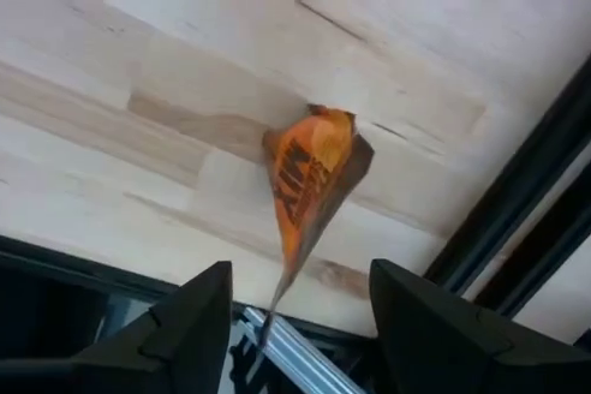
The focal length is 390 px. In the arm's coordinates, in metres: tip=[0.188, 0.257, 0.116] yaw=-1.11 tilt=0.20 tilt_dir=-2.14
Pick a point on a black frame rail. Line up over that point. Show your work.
Black frame rail: at (547, 147)
Going straight down, the gripper lands at: (275, 159)
Offset right in the image ≈ 0.162 m
Offset up in the image ≈ -0.010 m (as if seen from straight overhead; perspective puts the point's pixel above the landing spot)
Image right, in the arm's axes = (cos(yaw), sin(yaw)) = (cos(-1.11), sin(-1.11)) = (0.445, -0.896)
Image up, in the arm's axes = (-sin(yaw), cos(yaw)) = (0.896, 0.445)
Move = offset right × image right + offset up × image up = 0.162 × (0.445, -0.896) + (-0.010) × (0.896, 0.445) = (0.063, -0.150) m
Goal = tip + move = (0.188, 0.257) + (0.063, -0.150) = (0.251, 0.107) m
Length of the move = √(0.063² + (-0.150)²) = 0.163 m
Already lined up (within 0.02 m)? 0.163 ≥ 0.02, so no
